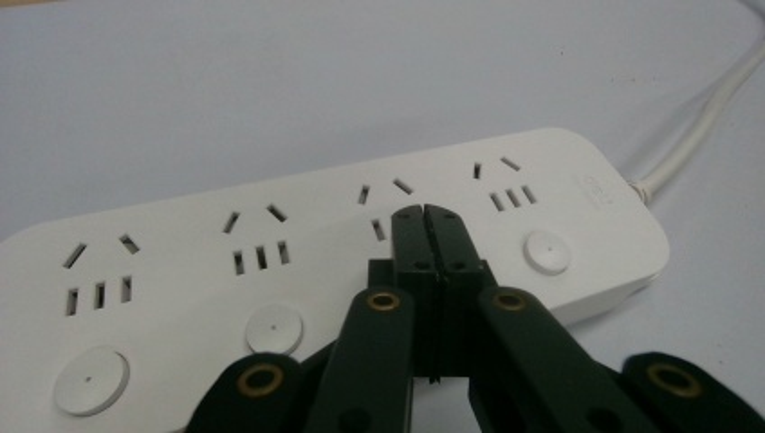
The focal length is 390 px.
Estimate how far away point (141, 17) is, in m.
0.226
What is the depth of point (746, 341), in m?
0.145
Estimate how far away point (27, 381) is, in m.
0.090
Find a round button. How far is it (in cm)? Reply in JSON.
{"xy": [547, 251], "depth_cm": 12.1}
